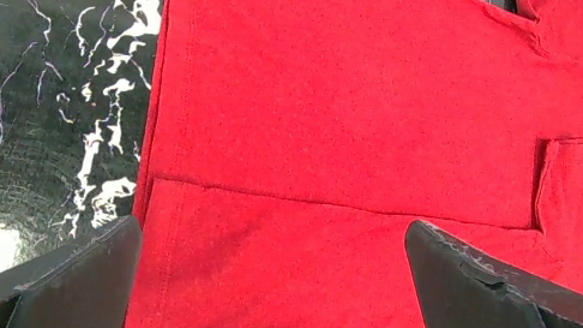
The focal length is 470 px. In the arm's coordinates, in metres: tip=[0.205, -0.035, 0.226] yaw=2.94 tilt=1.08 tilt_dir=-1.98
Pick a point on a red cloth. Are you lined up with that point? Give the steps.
Red cloth: pixel (342, 99)
Spot straight below the gripper: (167, 243)
Offset right in the image ≈ 0.149 m
Offset up in the image ≈ 0.131 m
Image right, in the arm's axes = (cos(yaw), sin(yaw)) = (cos(2.94), sin(2.94)) = (-0.980, 0.200)
Image up, in the arm's axes = (-sin(yaw), cos(yaw)) = (-0.200, -0.980)
Move = offset right · image right + offset up · image up = 0.149 · (-0.980, 0.200) + 0.131 · (-0.200, -0.980) = (-0.172, -0.099) m
New position = tip + move = (0.205, -0.035) + (-0.172, -0.099) = (0.033, -0.134) m
Distance to move = √((-0.172)² + (-0.099)²) = 0.198 m
Lined up (within 0.02 m)? 0.198 ≥ 0.02, so no
